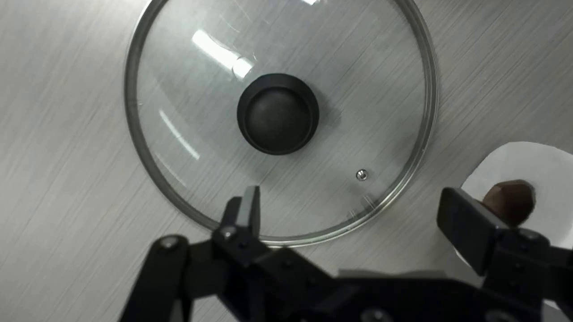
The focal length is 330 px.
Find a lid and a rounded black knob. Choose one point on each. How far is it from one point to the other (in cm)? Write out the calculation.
Lid: pixel (281, 87), depth ≈ 21.6 cm
Rounded black knob: pixel (277, 110), depth ≈ 21.7 cm
Offset across the image ≈ 1.5 cm
Depth offset = 21.7 − 21.6 = 0.1 cm
Straight-line distance = √(offset across the image² + depth offset²) = √(1.5² + 0.1²) = 1.5 cm
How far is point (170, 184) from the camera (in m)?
0.288
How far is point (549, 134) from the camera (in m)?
0.276
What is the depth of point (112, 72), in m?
0.259
